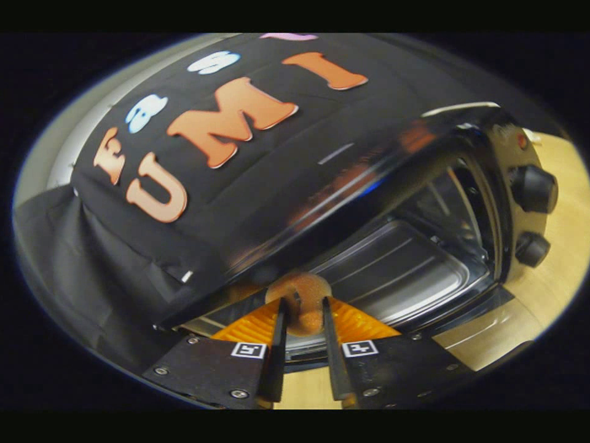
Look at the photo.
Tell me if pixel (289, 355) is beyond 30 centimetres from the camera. no
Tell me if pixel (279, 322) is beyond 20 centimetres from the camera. no
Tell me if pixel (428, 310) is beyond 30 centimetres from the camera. no
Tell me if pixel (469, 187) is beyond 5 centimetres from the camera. yes
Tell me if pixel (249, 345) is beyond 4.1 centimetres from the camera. yes
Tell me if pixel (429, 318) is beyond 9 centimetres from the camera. yes
